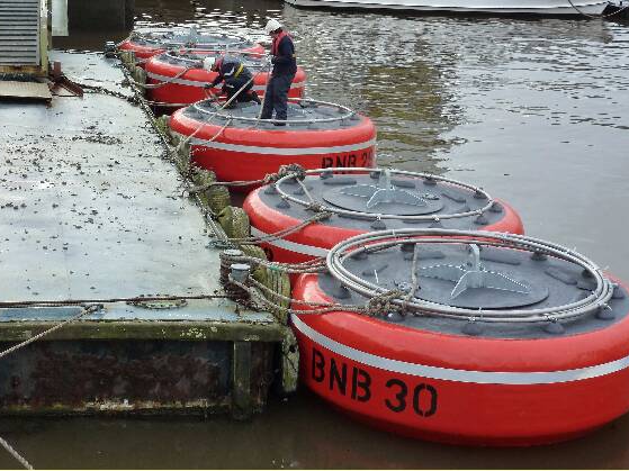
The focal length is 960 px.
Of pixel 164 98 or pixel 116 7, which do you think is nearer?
pixel 164 98

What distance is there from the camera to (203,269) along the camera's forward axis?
8382 millimetres

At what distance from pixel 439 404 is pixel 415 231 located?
2.22 metres

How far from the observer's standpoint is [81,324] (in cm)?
705

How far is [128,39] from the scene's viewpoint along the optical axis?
869 inches

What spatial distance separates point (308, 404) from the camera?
784 cm

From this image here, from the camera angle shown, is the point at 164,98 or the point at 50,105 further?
the point at 164,98

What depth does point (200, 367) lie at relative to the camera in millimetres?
7371

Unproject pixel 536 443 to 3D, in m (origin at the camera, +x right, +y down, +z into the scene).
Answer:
(1.64, 1.54, 7.10)

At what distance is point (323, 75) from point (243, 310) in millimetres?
18780

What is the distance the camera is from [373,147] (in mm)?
13891

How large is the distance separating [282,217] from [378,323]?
8.93 feet

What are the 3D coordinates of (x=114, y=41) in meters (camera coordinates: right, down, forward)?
(-6.55, -6.37, 31.32)

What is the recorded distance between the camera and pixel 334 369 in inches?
288

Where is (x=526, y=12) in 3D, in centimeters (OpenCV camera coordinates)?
(957, -1008, 4332)

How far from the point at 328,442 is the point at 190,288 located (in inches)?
67.7

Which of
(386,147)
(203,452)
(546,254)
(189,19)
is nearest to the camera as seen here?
(203,452)

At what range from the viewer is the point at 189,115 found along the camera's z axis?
14.2 m

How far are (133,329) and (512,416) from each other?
112 inches

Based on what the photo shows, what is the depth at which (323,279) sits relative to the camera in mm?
7988

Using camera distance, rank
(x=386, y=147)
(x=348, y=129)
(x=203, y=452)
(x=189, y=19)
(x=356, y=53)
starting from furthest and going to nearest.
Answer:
(x=189, y=19)
(x=356, y=53)
(x=386, y=147)
(x=348, y=129)
(x=203, y=452)

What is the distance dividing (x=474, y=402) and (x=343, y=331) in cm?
110
